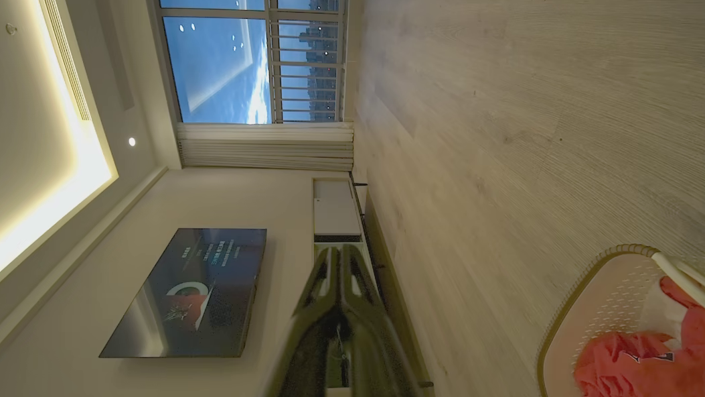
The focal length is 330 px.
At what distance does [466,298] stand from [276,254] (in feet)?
5.881

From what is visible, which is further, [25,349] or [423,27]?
[25,349]

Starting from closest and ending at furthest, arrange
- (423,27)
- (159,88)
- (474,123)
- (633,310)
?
1. (633,310)
2. (474,123)
3. (423,27)
4. (159,88)

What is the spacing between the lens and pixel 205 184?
377.7 cm

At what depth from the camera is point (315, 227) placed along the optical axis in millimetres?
2271

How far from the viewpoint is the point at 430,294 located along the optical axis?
146.4 centimetres

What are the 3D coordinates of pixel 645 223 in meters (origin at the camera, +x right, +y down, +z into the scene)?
(0.445, 0.038, 0.517)

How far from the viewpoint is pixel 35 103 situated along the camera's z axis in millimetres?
2694

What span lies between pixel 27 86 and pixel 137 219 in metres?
1.422

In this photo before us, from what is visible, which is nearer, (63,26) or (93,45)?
(63,26)

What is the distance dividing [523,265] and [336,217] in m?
1.653

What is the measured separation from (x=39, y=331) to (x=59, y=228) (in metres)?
1.078

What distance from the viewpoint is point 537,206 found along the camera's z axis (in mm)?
768

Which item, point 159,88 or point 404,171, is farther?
point 159,88

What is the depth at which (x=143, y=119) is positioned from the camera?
4.002m

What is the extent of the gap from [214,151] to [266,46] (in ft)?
4.754

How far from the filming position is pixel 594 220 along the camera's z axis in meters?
0.614

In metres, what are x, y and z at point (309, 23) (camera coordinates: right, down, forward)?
(-0.504, -2.061, 3.935)

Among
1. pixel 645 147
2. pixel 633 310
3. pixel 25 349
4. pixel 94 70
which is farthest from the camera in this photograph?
pixel 94 70

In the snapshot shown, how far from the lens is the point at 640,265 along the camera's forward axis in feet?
1.340

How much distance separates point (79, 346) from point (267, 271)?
1.180m

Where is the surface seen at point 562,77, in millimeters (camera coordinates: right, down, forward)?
(423, -243, 687)

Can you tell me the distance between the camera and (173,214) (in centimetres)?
318.0
